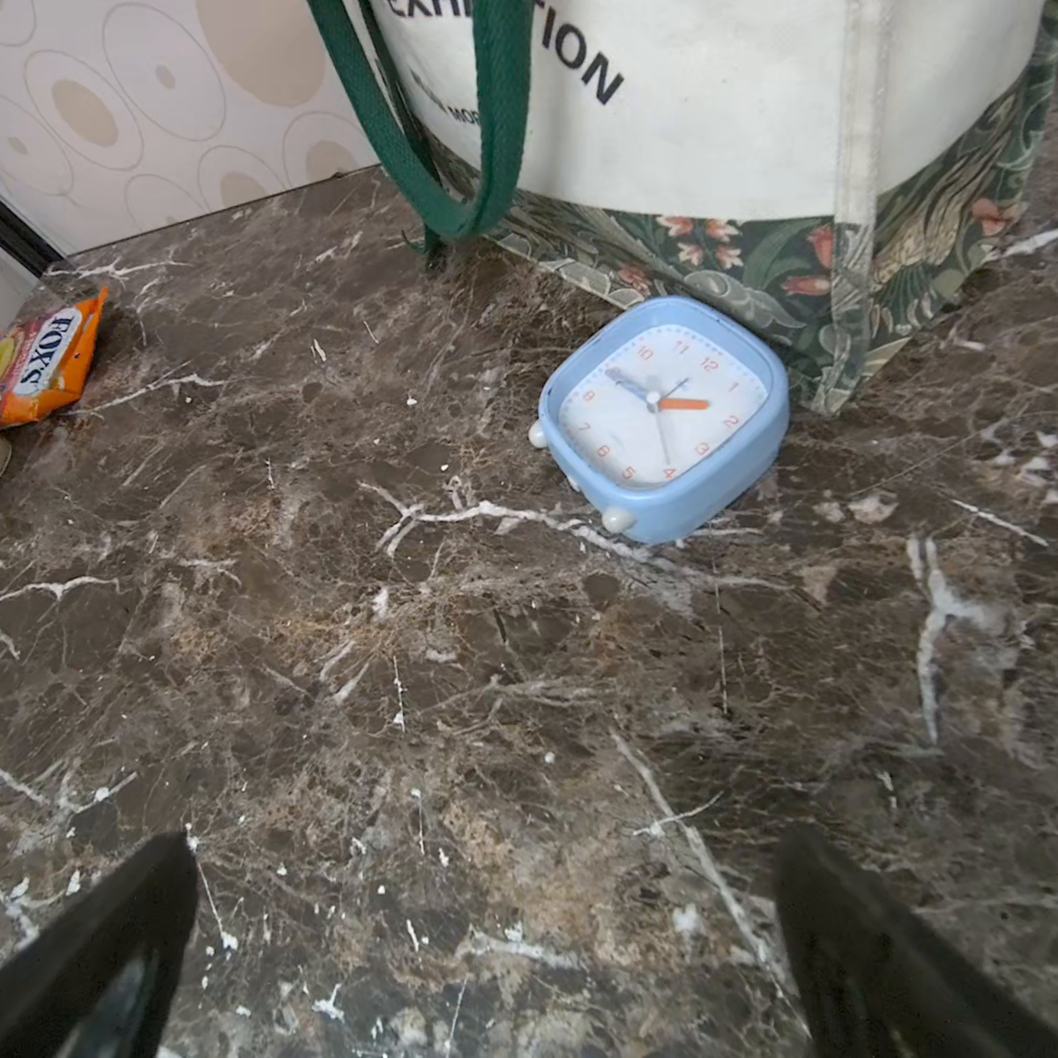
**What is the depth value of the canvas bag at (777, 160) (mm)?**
189 millimetres

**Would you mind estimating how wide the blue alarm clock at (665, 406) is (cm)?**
9.3 centimetres

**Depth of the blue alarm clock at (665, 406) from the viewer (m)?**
0.254 metres

